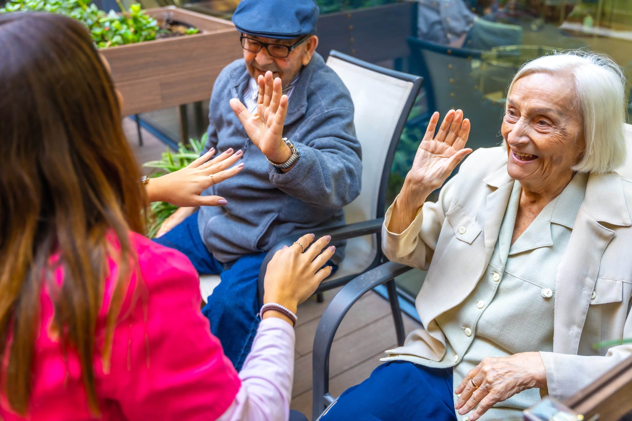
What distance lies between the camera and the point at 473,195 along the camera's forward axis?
153cm

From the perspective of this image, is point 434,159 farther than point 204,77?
No

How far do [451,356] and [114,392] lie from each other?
1013mm

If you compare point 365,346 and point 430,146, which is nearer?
point 430,146

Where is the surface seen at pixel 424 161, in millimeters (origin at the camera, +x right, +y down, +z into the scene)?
(317, -142, 1490)

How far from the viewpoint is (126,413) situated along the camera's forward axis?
808 mm

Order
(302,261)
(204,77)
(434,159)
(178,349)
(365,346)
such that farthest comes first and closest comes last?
(204,77) > (365,346) > (434,159) > (302,261) > (178,349)

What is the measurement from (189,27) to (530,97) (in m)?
2.87

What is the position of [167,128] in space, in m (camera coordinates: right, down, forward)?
(-1.42, -0.79, 4.88)

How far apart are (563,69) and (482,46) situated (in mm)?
964

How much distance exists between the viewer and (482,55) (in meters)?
2.19

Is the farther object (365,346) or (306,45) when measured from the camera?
(365,346)

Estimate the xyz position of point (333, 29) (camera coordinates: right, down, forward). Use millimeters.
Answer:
(104, -1056, 2973)

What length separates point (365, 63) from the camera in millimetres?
2127

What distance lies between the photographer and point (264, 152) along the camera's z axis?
1560mm

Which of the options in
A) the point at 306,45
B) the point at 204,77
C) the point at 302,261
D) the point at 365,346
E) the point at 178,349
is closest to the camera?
the point at 178,349

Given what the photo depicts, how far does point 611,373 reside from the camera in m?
0.62

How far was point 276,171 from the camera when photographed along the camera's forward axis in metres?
1.62

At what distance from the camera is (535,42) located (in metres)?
1.98

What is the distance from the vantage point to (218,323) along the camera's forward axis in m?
1.73

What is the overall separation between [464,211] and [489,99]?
864 mm

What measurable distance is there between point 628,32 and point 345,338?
5.66ft

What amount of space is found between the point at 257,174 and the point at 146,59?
154 centimetres
